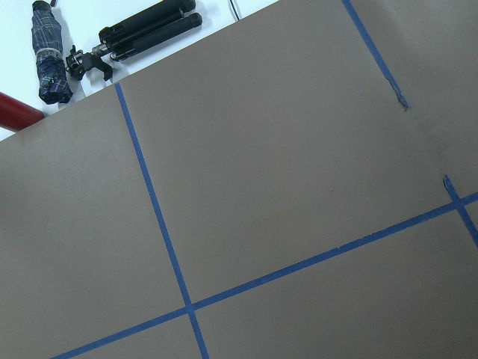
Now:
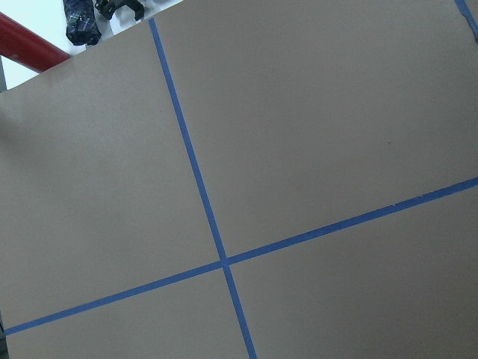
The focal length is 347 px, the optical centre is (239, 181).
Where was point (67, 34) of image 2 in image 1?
[40, 95]
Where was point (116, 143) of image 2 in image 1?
[85, 198]
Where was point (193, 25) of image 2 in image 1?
[155, 88]
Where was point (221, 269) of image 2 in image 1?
[186, 315]
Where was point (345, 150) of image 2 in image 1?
[294, 199]
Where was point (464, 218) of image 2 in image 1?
[400, 256]
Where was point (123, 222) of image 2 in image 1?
[93, 273]
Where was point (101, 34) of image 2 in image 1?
[72, 93]
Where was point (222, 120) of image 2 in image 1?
[184, 174]
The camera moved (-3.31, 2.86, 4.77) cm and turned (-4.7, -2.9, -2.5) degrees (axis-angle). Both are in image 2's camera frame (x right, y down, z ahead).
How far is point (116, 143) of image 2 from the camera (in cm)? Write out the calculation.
Match in image 1: (85, 198)
Lens distortion: small
With the camera's turn undone = (85, 198) rotated by (4.7, 2.9, 2.5) degrees = (106, 163)
Disparity in y = 163 - 143 = 20 px
Pixels from centre = 163 - 181 = -18 px
Depth = (focal length × move down - pixels from centre × move ahead) / disparity = (347 × 2.86 - (-18) × 4.77) / 20 = (992.42 - (-85.86)) / 20 = 1078.28 / 20 = 53.9 cm
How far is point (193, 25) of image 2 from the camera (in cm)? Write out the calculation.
Match in image 1: (155, 88)
Lens distortion: small
With the camera's turn undone = (155, 88) rotated by (4.7, 2.9, 2.5) degrees = (176, 55)
Disparity in y = 55 - 25 = 30 px
Pixels from centre = 55 - 181 = -126 px
Depth = (focal length × move down - pixels from centre × move ahead) / disparity = (347 × 2.86 - (-126) × 4.77) / 30 = (992.42 - (-601.02)) / 30 = 1593.44 / 30 = 53.1 cm
